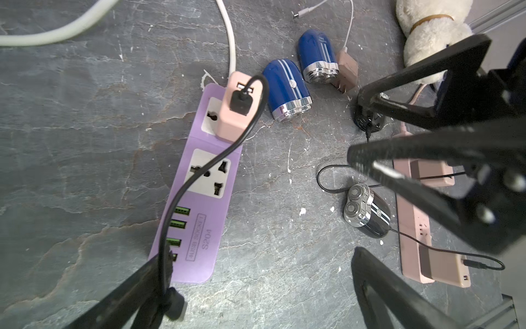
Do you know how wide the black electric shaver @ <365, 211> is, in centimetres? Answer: 6.6 cm, roughly.
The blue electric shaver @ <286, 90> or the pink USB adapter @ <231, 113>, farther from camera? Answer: the blue electric shaver
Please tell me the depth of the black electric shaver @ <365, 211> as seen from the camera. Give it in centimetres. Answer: Roughly 23.7 cm.
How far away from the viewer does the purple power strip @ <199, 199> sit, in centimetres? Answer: Its depth is about 15.1 cm.
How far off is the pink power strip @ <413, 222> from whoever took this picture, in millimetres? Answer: About 294 mm from the camera.
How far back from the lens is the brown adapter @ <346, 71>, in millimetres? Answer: That's 285 mm.
